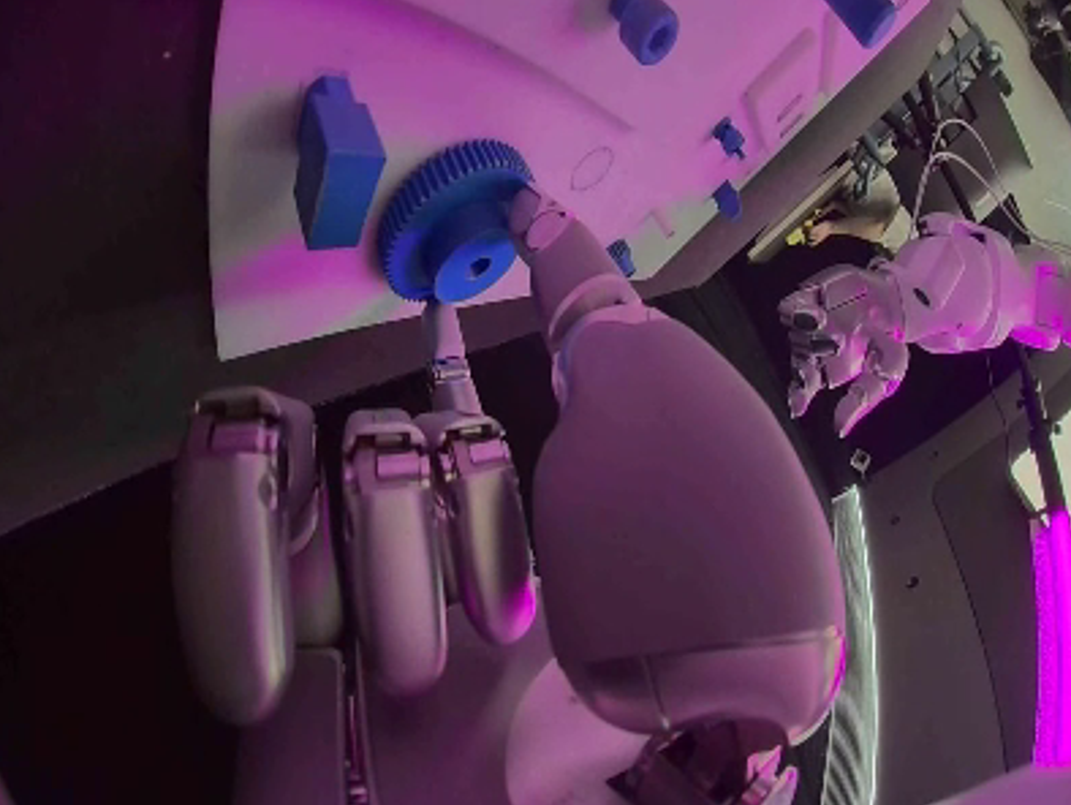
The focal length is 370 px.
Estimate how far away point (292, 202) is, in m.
0.08
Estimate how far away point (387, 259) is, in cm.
11.4
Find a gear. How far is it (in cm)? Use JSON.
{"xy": [455, 218], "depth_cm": 11.4}
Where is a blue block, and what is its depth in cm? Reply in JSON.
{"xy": [335, 161], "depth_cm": 5.5}
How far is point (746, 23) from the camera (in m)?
0.11
